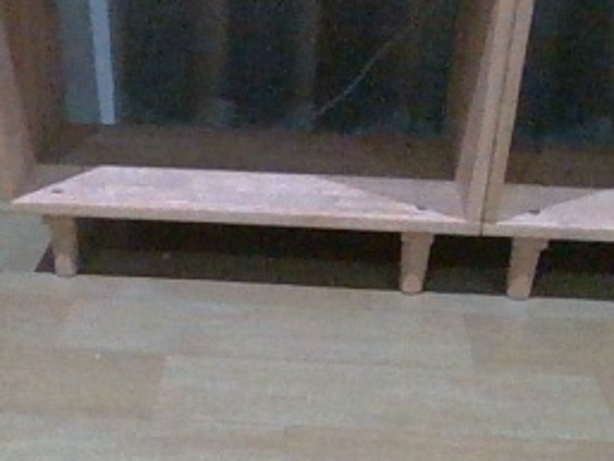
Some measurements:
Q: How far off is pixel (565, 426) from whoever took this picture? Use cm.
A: 98.1
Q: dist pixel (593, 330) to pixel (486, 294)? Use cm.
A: 14.0
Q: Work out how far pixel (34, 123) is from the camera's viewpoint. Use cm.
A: 124.0
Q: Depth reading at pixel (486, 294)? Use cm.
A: 122.2
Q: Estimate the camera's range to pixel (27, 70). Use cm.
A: 119.8
